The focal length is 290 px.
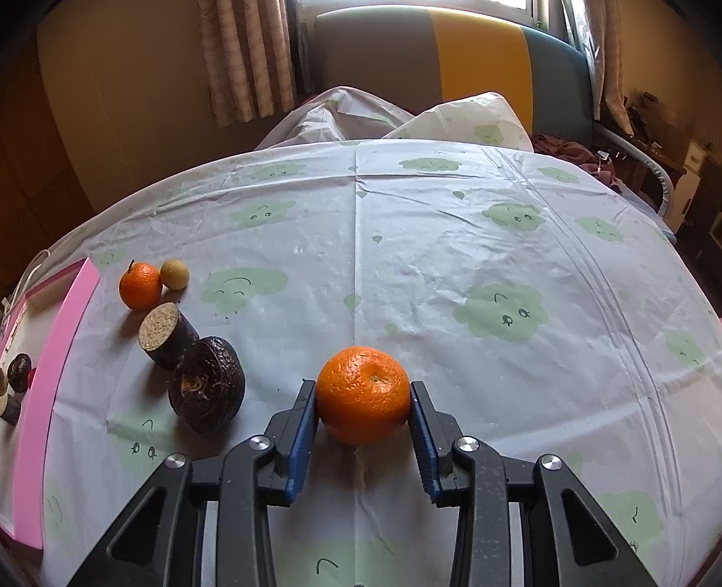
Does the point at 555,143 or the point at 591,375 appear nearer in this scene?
the point at 591,375

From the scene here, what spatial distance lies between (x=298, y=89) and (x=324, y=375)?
1086 mm

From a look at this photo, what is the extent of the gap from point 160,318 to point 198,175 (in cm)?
29.5

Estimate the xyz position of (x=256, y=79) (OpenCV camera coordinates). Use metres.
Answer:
(-0.339, -0.709, 0.704)

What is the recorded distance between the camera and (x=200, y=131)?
37.14 inches

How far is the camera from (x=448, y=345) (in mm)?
146

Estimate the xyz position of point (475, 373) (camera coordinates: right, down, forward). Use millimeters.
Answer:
(58, 40, 133)

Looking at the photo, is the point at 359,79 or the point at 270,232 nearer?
the point at 270,232

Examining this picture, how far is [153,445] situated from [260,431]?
0.07m

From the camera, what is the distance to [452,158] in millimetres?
312

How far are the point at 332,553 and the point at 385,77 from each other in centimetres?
102.0

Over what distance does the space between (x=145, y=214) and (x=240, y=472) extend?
38.2 centimetres

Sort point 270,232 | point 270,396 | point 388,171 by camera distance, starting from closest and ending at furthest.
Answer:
1. point 270,396
2. point 270,232
3. point 388,171

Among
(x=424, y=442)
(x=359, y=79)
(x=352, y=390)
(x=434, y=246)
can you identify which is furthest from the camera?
(x=359, y=79)

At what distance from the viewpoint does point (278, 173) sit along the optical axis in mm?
313

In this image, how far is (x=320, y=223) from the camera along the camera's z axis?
0.759ft

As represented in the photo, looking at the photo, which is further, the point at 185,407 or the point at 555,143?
the point at 555,143

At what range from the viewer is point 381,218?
8.98 inches

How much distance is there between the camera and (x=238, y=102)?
74.4cm

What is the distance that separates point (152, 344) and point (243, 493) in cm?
12.2

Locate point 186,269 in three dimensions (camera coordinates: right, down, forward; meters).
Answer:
(-0.133, -0.020, 0.191)

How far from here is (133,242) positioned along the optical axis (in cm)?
25.9

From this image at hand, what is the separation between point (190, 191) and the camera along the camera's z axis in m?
0.32
